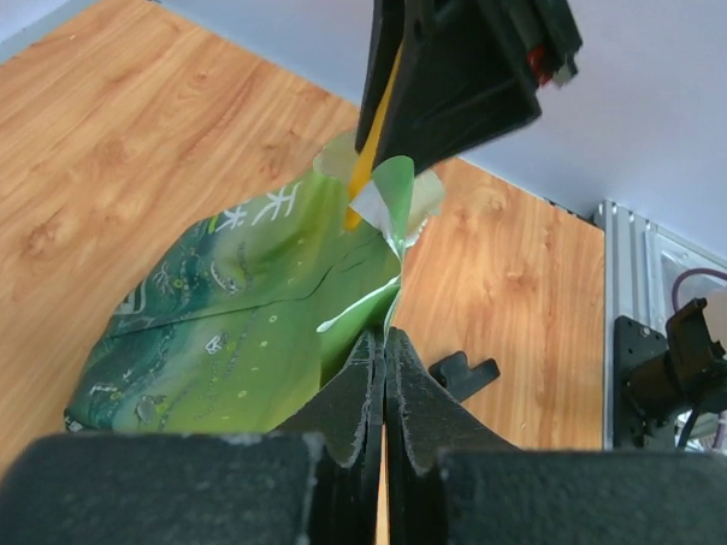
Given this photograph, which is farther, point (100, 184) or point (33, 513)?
point (100, 184)

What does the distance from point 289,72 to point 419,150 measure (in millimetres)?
502

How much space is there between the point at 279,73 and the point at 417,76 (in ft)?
1.691

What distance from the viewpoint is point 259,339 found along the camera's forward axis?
0.233 metres

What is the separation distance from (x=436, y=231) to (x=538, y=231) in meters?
0.154

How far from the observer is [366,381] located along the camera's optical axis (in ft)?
0.334

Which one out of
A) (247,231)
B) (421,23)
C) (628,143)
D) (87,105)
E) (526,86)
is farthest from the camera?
(628,143)

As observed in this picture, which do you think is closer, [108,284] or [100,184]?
[108,284]

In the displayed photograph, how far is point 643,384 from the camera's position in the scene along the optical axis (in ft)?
1.736

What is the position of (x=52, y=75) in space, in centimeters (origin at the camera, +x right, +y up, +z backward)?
(-31.9, 20.3, -54.8)

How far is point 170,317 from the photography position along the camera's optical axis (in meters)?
0.327

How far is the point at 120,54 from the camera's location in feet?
1.955

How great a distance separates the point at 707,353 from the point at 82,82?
2.181 ft

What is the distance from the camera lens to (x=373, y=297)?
13.7 centimetres

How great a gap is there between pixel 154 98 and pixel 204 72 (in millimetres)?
77

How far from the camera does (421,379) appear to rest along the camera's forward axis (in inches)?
4.06

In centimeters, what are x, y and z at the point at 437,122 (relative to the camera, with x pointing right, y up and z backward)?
(3.2, 6.4, -22.0)

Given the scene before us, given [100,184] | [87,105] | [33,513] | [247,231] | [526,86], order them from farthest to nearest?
[87,105] → [100,184] → [247,231] → [526,86] → [33,513]

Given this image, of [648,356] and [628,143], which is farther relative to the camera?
[628,143]

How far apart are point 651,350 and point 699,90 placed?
0.319 metres

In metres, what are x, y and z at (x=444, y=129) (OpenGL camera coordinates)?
(0.035, 0.062, -0.224)

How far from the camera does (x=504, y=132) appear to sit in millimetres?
228

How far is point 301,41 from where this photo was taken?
2.323 feet
